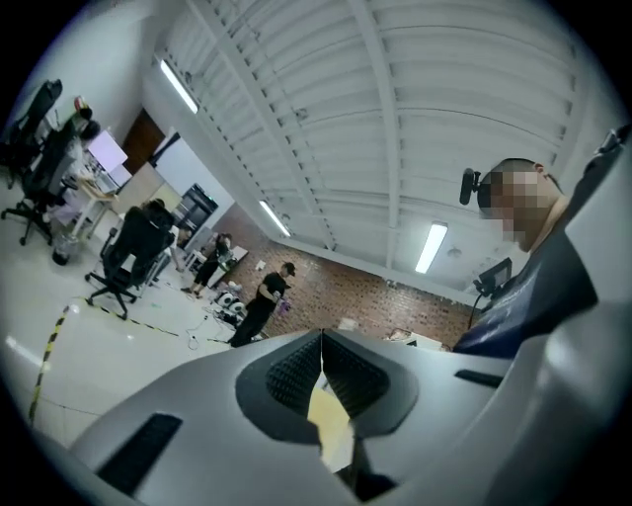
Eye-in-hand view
The distance between the lens and the spot at (318,150) is 1.80 m.
Looking through the camera, the spot at (359,250) is about 3.51 m away.
Going straight from the spot at (359,250) to the spot at (291,121) covers 2.89 m.
Looking through the camera, the spot at (243,301) is about 3.92 m away.
The camera sees the spot at (268,220) at a depth of 4.37 m.
Measured point to point, the spot at (277,182) and the spot at (243,301) are 3.31 m apart.
The 3D distance between the spot at (318,150) and the spot at (279,263) comes to 3.18 m.
From the camera's viewpoint, the closer of the spot at (291,121) and the spot at (277,182) is the spot at (291,121).
